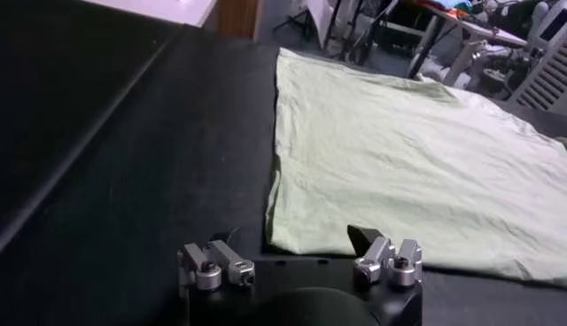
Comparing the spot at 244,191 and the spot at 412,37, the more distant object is the spot at 412,37.
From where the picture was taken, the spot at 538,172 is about 17.9 inches away.
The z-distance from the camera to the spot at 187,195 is 10.4 inches.
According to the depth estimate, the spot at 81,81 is 13.9 inches from the camera.
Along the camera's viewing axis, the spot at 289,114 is 16.1 inches out.
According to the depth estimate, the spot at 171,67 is 17.0 inches from the camera.
